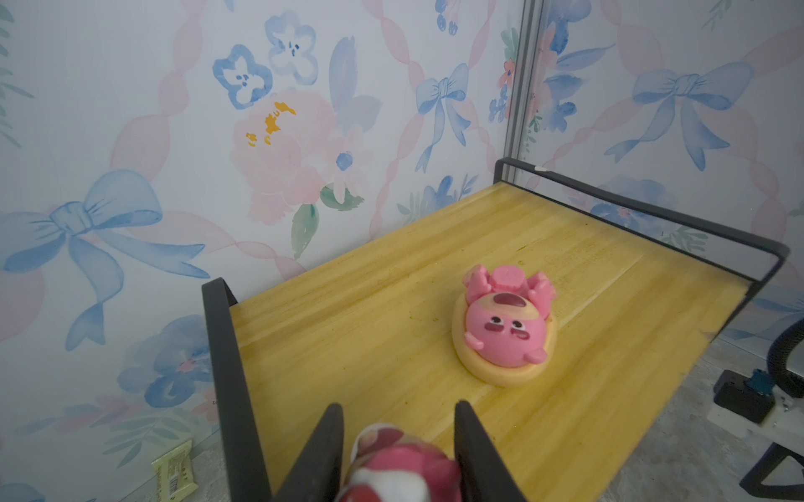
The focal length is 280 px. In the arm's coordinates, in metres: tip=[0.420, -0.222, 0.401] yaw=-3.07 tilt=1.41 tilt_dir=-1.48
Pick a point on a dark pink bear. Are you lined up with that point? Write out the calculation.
Dark pink bear: pixel (400, 469)
Spot straight below the gripper: (403, 471)
Error right in the image ≈ 0.004 m
Error up in the image ≈ -0.020 m
Image right, in the arm's axes = (cos(yaw), sin(yaw)) = (cos(-3.07), sin(-3.07)) = (-0.997, -0.072)
Image up, in the arm's axes = (-sin(yaw), cos(yaw)) = (0.072, -0.997)
Move = error right × image right + error up × image up = 0.004 × (-0.997, -0.072) + (-0.020) × (0.072, -0.997) = (-0.005, 0.020) m
Goal = tip + move = (0.420, -0.222) + (-0.005, 0.020) = (0.415, -0.202) m
Length of the move = √((-0.005)² + 0.020²) = 0.021 m
Lined up (within 0.02 m)? 0.021 ≥ 0.02, so no
